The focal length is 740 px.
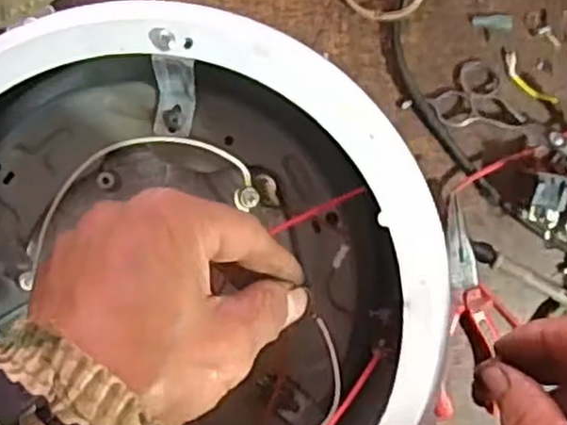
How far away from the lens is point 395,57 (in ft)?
1.64

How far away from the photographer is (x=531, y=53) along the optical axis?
0.51 meters

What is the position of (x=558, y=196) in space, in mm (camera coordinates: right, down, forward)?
(166, -11, 489)

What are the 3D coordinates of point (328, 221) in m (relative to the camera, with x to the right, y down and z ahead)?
(0.020, 0.004, 0.363)

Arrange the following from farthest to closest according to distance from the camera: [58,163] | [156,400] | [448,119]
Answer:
[448,119] → [58,163] → [156,400]

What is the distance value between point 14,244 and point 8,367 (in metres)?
0.11

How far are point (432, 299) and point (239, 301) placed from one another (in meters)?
0.08

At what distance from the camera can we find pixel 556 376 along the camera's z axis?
0.35m

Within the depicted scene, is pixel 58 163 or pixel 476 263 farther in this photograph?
pixel 476 263

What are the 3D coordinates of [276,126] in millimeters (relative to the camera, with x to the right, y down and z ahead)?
(-4, -42, 359)

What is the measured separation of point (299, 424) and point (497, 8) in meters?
0.31

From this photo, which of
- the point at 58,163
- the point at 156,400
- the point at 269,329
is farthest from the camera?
the point at 58,163

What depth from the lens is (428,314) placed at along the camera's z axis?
0.31m

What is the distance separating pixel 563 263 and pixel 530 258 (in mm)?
21

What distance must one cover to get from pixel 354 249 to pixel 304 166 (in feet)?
0.15

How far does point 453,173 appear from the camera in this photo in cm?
50.9

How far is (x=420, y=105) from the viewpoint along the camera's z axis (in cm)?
49.9

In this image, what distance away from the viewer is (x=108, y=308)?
24.9 cm

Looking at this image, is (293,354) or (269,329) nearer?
(269,329)

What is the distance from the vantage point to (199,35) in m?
0.29

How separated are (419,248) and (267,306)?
2.58 inches

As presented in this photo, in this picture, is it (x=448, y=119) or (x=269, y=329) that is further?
(x=448, y=119)

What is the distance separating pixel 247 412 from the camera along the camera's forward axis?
1.178 ft
